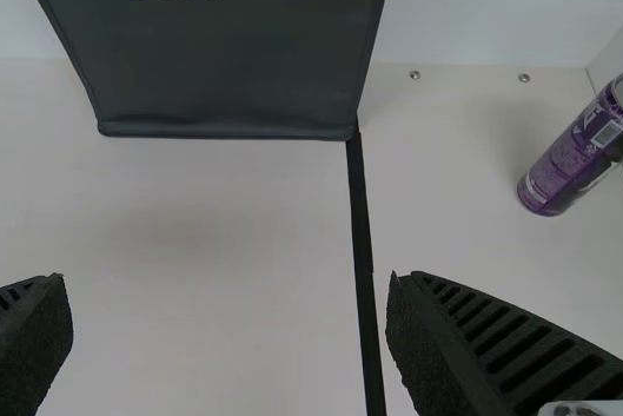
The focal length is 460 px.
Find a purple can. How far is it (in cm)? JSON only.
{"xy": [574, 158], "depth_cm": 42.6}
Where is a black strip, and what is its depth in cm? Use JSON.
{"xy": [364, 281], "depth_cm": 46.9}
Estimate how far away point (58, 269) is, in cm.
47.1
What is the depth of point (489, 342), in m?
0.09
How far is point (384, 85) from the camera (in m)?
0.58
